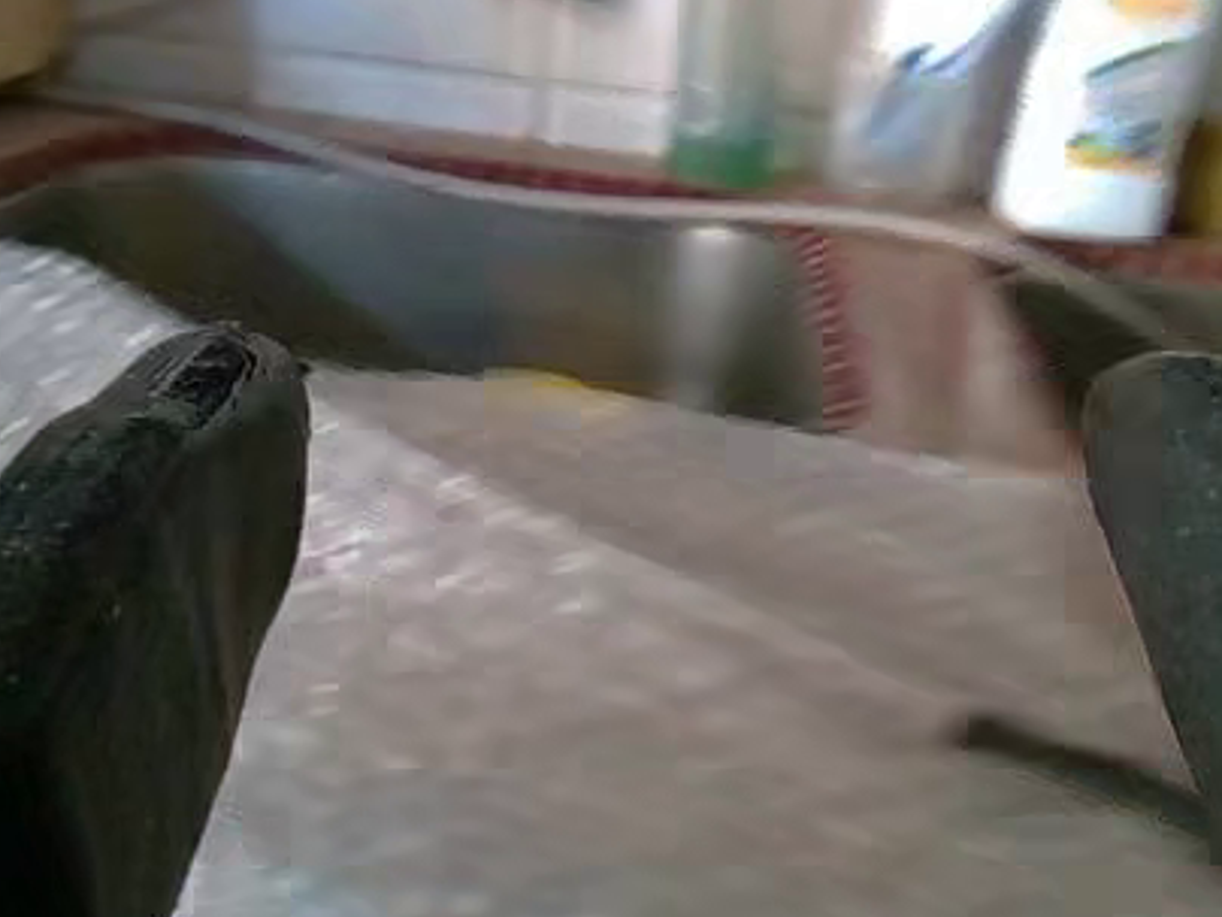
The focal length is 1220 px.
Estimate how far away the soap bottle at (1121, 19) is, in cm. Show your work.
True span ~ 7.4 cm
Endpoints: (1059, 3), (1208, 42)
Span in pixels = sqrt((1208 - 1059)**2 + (42 - 3)**2) = 154 px
Distance = focal length * true span / span in pixels = 1220 * 7.4 / 154 = 58.6 cm
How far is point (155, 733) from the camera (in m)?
0.071
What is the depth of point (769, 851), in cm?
20.6
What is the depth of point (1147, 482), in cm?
9.3
